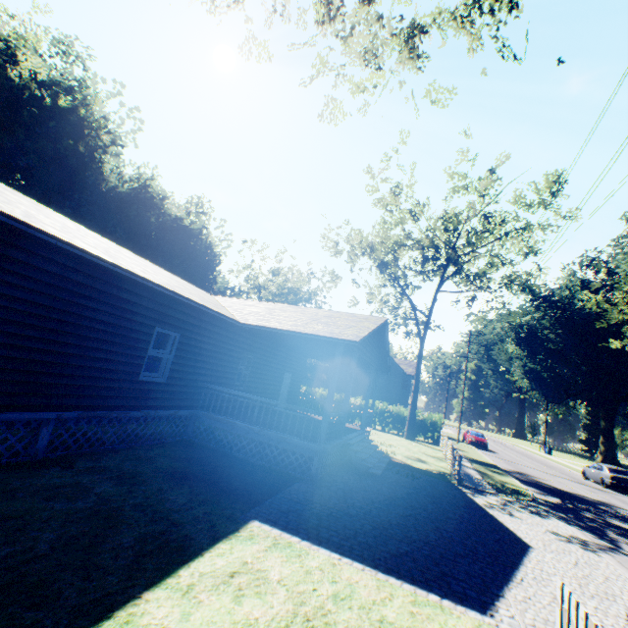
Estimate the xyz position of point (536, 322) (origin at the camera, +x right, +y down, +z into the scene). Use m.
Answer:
(42.40, 1.59, 59.91)

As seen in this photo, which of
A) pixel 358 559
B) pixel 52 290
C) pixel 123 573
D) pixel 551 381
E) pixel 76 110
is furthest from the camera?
pixel 551 381

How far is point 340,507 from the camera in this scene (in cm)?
811

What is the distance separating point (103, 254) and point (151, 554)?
586 centimetres

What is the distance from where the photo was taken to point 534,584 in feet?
20.6

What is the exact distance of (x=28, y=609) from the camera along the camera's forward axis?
11.0ft

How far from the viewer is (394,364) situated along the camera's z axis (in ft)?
140

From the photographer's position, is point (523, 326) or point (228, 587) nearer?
point (228, 587)

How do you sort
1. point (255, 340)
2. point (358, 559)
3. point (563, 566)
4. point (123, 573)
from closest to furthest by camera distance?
point (123, 573) → point (358, 559) → point (563, 566) → point (255, 340)

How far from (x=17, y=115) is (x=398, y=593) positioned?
3987 centimetres

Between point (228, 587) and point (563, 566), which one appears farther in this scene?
point (563, 566)

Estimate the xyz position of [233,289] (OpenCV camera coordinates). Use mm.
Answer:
(-13253, -3936, 51406)

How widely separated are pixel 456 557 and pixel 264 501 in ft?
14.3

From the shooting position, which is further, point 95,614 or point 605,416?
point 605,416

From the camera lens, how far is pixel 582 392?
183ft

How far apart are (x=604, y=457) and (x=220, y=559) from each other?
73170mm

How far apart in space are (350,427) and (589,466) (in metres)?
23.0

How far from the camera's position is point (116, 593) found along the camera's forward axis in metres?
3.81

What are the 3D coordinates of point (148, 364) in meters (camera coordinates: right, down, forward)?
(-6.77, 2.07, 12.86)

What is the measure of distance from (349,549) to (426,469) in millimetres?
11206

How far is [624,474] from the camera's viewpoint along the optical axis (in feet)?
75.8

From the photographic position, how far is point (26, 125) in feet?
87.1

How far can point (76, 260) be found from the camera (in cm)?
716
